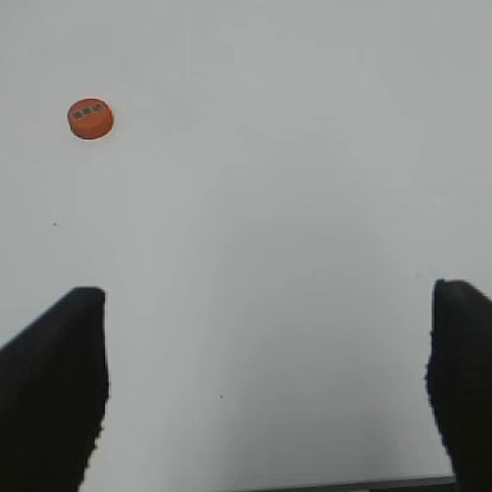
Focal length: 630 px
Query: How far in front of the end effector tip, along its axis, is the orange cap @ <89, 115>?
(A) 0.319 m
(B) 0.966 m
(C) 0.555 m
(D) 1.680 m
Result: A
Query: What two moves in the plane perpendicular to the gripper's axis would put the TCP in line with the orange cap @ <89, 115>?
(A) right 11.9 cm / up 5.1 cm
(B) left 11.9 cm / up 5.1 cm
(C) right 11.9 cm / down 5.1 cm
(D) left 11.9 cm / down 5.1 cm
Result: D
